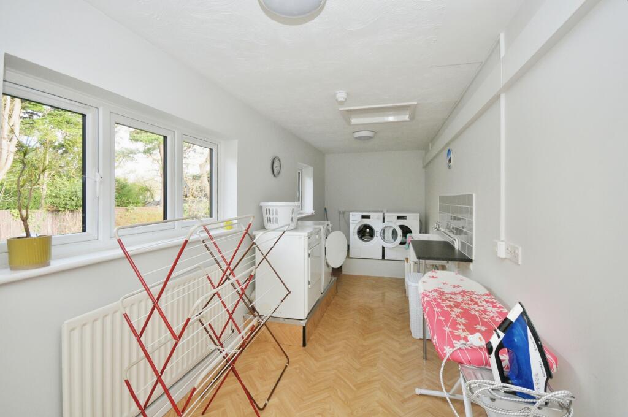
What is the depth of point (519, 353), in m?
0.82
